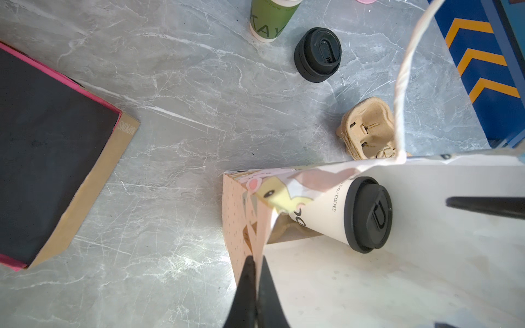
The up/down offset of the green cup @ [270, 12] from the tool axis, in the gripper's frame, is 0.15 meters up.
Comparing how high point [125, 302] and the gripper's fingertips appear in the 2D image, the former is lower.
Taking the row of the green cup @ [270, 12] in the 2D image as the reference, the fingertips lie below it.
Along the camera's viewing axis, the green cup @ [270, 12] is 0.28 meters out.
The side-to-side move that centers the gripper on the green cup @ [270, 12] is 0.02 meters right.
